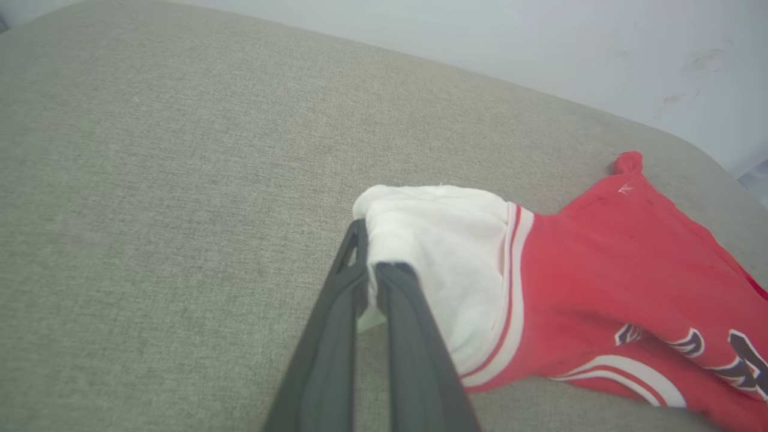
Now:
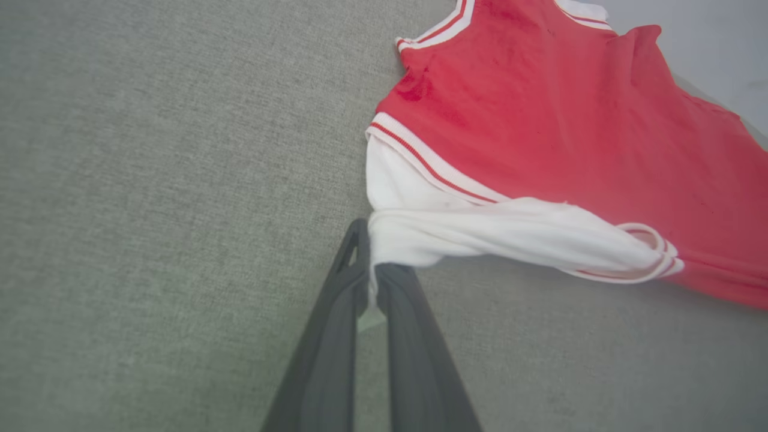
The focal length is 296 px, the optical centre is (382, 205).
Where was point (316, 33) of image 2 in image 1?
[233, 140]
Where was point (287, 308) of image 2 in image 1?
[202, 385]
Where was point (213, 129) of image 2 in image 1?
[138, 234]
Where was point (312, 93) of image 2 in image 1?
[227, 190]
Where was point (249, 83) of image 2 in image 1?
[171, 190]
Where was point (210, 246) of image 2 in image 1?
[131, 338]
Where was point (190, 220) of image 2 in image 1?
[114, 317]
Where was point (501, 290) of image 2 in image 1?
hidden
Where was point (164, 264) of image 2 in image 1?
[90, 360]
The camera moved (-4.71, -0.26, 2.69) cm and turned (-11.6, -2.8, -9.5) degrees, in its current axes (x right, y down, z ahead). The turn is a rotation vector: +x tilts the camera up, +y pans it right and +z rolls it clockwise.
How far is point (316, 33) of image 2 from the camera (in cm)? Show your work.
Match in image 1: (233, 140)
Lens distortion: small
Without the rotation = (233, 140) rotated by (11.6, 2.8, 9.5) degrees = (259, 51)
Parallax in x = 259 − 316 = -57 px
Pixels from centre = 259 − 382 = -123 px
Depth = (focal length × move right − pixels from centre × move ahead) ÷ parallax = (296 × (-4.71) − (-123) × 2.69) ÷ (-57) = (-1394.16 − (-330.87)) ÷ (-57) = -1063.29 ÷ (-57) = 18.7 cm
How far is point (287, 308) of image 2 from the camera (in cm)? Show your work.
Match in image 1: (202, 385)
Lens distortion: small
Without the rotation = (202, 385) rotated by (11.6, 2.8, 9.5) degrees = (216, 281)
Parallax in x = 216 − 287 = -71 px
Pixels from centre = 216 − 382 = -166 px
Depth = (focal length × move right − pixels from centre × move ahead) ÷ parallax = (296 × (-4.71) − (-166) × 2.69) ÷ (-71) = (-1394.16 − (-446.54)) ÷ (-71) = -947.62 ÷ (-71) = 13.3 cm
